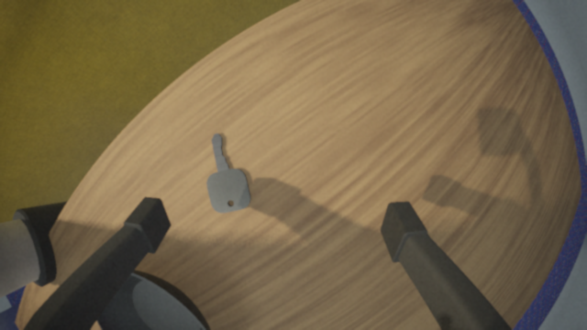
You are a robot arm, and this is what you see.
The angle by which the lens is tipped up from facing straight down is 3°.
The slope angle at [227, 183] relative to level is 0°.
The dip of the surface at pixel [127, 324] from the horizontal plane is 54°.
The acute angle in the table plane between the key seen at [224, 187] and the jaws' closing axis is 77°.
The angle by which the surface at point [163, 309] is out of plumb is 90°.
